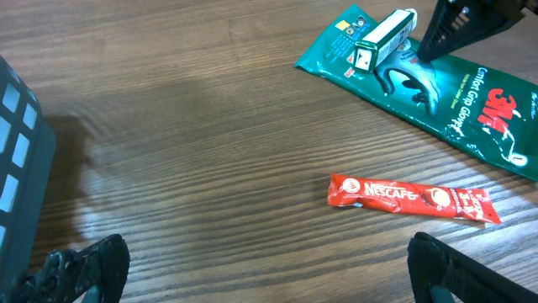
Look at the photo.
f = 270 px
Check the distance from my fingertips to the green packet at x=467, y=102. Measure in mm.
~309 mm

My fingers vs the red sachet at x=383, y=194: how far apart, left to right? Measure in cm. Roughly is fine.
10 cm right

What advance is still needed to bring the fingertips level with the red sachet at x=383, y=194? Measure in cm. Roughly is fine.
~13 cm

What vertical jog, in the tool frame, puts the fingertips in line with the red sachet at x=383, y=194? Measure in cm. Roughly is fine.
7 cm down

